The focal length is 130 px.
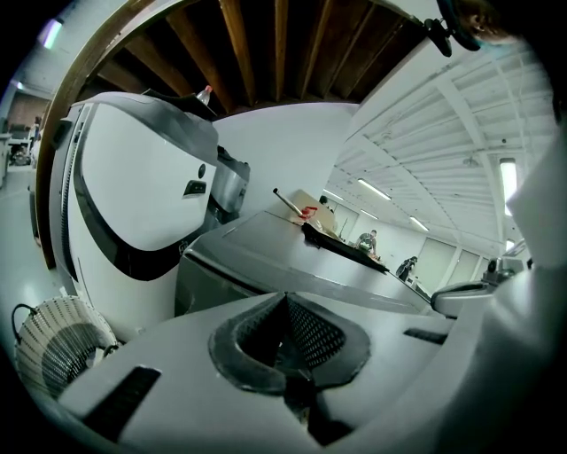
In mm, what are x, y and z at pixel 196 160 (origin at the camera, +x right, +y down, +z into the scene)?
(-275, -209, 349)

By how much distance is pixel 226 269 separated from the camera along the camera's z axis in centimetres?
11.5

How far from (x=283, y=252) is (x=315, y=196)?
144.2 centimetres

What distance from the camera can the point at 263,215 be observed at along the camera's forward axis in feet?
1.582

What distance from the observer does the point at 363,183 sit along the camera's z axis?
3396 mm

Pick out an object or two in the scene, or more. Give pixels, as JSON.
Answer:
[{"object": "ribbed round basket", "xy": [58, 340]}, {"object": "white appliance", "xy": [133, 194]}]

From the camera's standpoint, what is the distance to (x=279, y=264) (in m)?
0.165

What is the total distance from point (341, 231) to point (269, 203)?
447.0cm

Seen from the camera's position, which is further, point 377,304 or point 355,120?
point 355,120

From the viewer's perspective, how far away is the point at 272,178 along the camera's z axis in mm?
1438

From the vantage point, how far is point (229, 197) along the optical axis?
0.956 metres

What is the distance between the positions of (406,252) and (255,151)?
6.466 m

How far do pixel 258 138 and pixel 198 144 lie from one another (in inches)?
47.03

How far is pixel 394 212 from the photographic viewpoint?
14.435 ft

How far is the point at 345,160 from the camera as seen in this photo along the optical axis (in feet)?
9.519

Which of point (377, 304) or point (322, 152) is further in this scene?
point (322, 152)

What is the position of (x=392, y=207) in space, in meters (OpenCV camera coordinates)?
(4.055, -0.714, 4.222)

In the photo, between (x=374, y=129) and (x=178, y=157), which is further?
(x=374, y=129)
